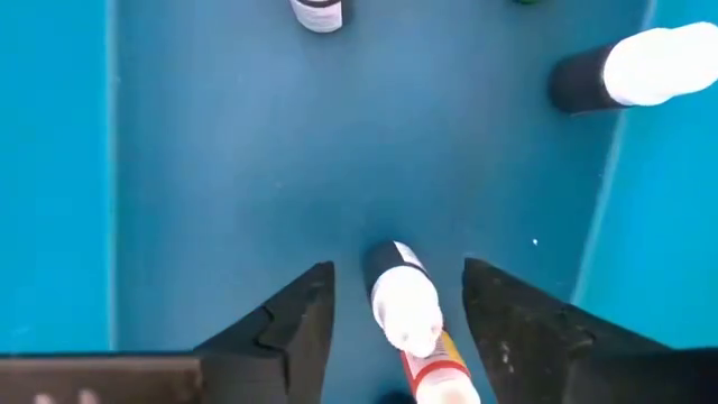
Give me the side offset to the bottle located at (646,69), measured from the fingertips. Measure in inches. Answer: Right 2.1 inches.
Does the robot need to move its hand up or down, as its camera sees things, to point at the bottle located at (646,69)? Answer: Up.
